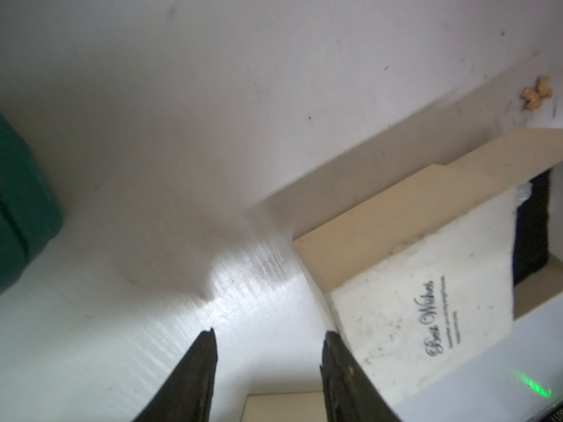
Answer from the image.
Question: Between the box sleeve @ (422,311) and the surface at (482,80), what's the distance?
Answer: 3.9 inches

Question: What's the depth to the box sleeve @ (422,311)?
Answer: 3.9 inches

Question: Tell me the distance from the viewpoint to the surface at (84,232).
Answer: 3.2 inches

